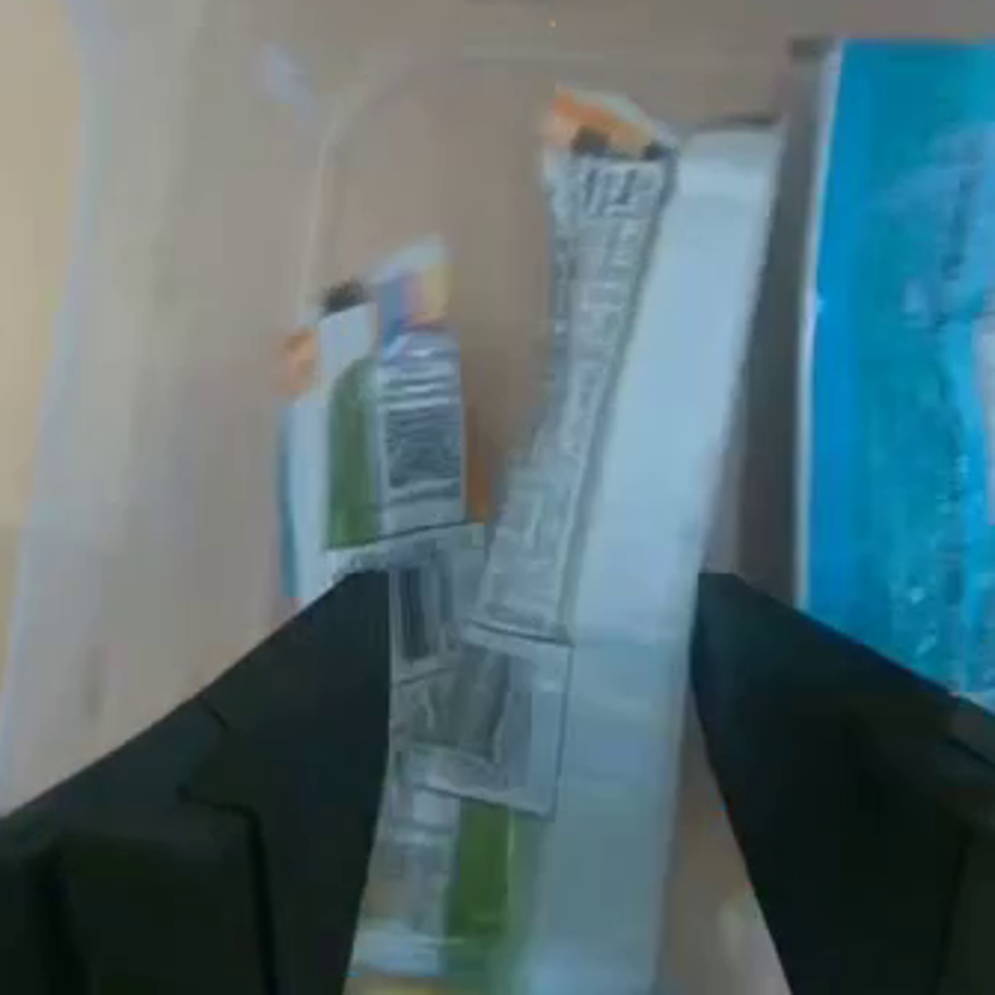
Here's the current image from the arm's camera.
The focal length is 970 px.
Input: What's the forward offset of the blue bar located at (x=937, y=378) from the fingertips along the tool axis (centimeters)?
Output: 2 centimeters.
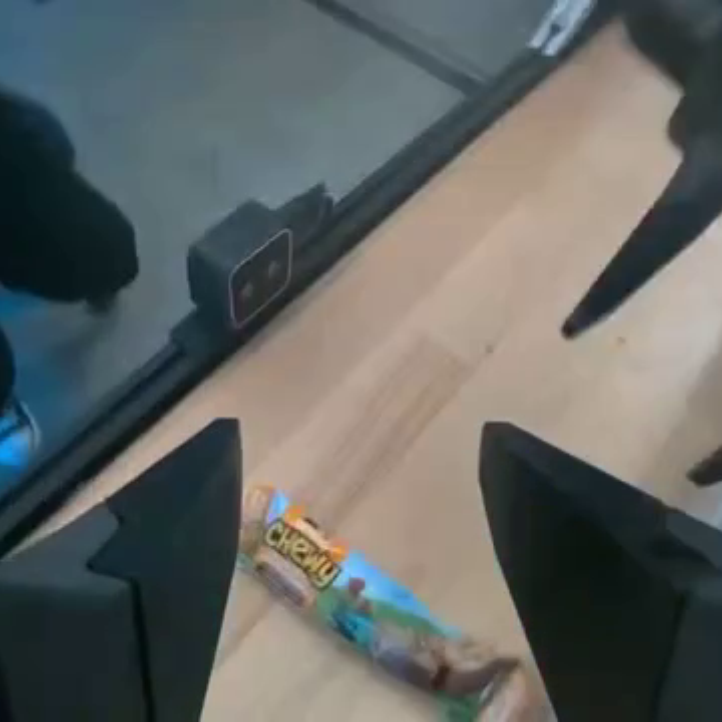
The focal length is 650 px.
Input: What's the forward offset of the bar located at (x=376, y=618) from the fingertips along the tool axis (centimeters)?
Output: 10 centimeters.
